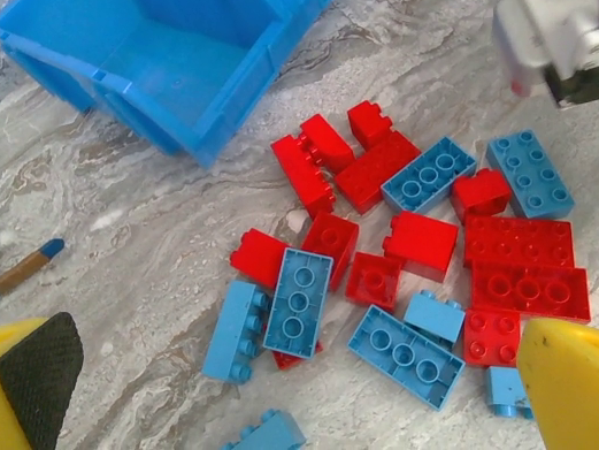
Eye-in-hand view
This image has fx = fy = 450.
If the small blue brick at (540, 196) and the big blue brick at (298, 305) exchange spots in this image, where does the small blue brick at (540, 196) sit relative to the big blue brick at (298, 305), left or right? Left
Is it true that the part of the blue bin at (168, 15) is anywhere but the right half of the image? Yes
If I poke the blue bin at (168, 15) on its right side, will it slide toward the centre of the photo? No
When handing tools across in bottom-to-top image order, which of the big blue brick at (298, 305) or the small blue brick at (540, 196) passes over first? The big blue brick
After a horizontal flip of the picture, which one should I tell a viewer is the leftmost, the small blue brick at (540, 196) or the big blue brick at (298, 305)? The small blue brick
